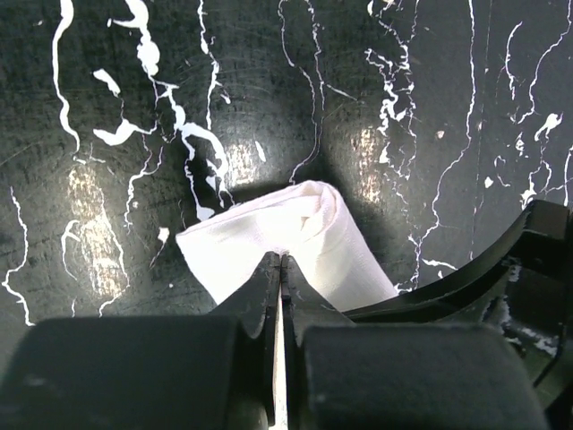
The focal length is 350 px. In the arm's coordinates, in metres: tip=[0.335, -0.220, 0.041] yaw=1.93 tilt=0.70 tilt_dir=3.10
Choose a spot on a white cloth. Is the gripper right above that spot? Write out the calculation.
White cloth: pixel (303, 219)
Where the gripper would land: (274, 252)
Error right in the image ≈ 0.014 m
Error up in the image ≈ 0.015 m
Image right, in the arm's axes = (cos(yaw), sin(yaw)) = (cos(1.93), sin(1.93)) = (-0.352, 0.936)
Image up, in the arm's axes = (-sin(yaw), cos(yaw)) = (-0.936, -0.352)
Move = error right × image right + error up × image up = 0.014 × (-0.352, 0.936) + 0.015 × (-0.936, -0.352) = (-0.019, 0.008) m
Target = tip + move = (0.335, -0.220) + (-0.019, 0.008) = (0.316, -0.212) m
Length of the move = √((-0.019)² + 0.008²) = 0.021 m
Lined up (within 0.02 m)? 0.021 ≥ 0.02, so no
